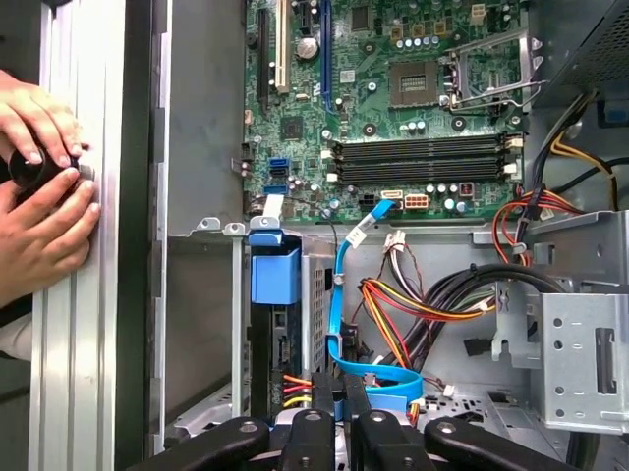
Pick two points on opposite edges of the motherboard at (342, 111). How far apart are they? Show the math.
Actual size ≈ 23.9 cm
Edge pixels: (245, 111), (521, 111)
Apparent size = 521 − 245 = 276 px
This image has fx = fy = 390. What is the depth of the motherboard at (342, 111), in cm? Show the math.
Distance = focal length × actual size ÷ apparent size = 390 × 23.9 ÷ 276 = 33.8 cm
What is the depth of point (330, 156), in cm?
33.2
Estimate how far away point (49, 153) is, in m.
0.397
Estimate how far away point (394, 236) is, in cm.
33.2
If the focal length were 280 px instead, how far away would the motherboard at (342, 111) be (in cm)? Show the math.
Distance = focal length × actual size ÷ apparent size = 280 × 23.9 ÷ 276 = 24.2 cm
